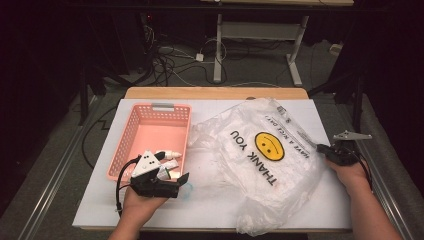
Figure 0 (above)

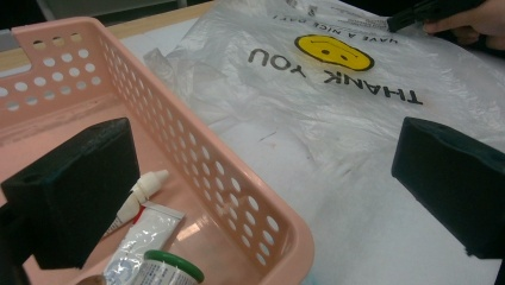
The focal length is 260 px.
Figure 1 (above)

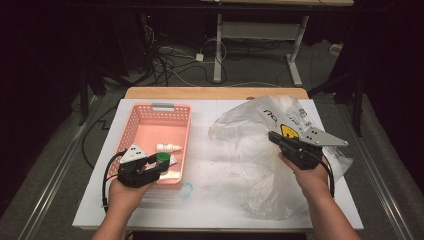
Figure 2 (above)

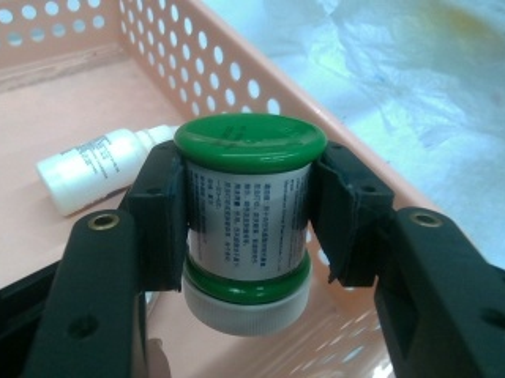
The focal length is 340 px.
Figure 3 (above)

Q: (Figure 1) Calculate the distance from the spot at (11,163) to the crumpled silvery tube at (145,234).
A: about 151 millimetres
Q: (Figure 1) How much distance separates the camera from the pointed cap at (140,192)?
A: about 190 millimetres
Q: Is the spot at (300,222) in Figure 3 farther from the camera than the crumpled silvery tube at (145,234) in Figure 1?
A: no
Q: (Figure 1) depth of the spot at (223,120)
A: about 284 millimetres
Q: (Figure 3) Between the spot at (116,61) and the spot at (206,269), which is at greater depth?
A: the spot at (116,61)
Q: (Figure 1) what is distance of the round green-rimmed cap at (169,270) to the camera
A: about 143 millimetres
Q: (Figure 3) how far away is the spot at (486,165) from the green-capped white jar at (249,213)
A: about 249 millimetres
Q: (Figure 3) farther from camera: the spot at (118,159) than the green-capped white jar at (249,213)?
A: yes
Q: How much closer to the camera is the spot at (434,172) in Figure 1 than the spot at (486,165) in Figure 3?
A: 195 millimetres
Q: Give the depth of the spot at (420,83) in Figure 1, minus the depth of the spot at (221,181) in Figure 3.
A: 263 millimetres
